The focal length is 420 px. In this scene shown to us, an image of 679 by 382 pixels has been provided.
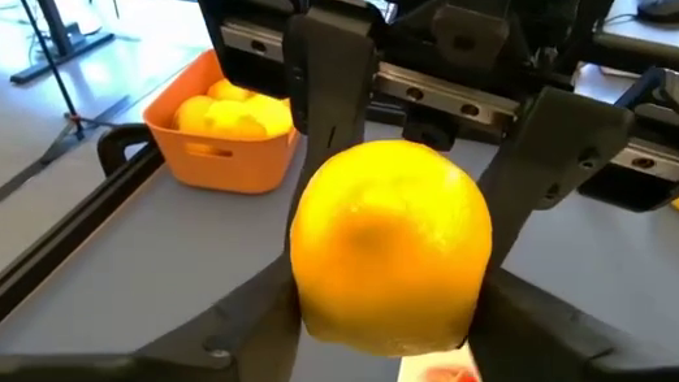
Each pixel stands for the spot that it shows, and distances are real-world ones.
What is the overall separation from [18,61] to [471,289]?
3285mm

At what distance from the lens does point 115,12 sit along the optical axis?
3.29m

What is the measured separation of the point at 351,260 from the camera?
83 mm

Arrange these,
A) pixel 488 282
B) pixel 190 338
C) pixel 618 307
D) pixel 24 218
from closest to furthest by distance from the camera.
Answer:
pixel 190 338, pixel 488 282, pixel 618 307, pixel 24 218

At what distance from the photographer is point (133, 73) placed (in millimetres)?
2576

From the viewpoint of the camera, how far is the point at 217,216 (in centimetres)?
42.6

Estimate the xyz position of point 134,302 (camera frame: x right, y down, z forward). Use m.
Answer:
(-0.168, 0.091, 0.345)

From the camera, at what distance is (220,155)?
0.41m

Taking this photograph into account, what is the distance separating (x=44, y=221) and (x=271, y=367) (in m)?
1.86

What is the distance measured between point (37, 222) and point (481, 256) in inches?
74.08

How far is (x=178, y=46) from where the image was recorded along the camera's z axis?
9.556 feet

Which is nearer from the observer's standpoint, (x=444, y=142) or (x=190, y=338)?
(x=190, y=338)

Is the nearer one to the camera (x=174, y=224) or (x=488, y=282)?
(x=488, y=282)

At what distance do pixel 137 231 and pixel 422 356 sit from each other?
0.939 ft

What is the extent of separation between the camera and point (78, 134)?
202.2 cm

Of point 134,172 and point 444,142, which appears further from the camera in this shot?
point 134,172

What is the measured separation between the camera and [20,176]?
177.6cm

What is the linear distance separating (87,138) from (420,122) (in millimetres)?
2214

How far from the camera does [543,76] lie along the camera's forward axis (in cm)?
13.7

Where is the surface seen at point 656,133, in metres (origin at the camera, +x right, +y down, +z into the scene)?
(0.104, -0.019, 0.135)

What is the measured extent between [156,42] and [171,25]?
319mm

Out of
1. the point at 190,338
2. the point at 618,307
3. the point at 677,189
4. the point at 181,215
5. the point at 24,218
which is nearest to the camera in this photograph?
the point at 190,338

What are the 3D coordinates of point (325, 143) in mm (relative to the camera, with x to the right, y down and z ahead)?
(-4, -15, 130)
